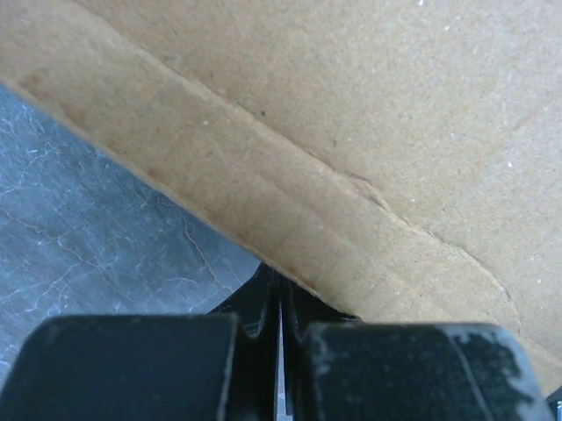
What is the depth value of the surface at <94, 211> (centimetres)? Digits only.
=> 17.3
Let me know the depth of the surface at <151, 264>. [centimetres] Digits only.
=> 18.9
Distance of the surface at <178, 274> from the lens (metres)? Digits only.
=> 0.194
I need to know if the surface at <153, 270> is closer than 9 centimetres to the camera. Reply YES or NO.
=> NO.
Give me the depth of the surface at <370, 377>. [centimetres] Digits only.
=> 3.1
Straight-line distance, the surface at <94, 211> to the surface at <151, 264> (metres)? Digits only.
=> 0.040
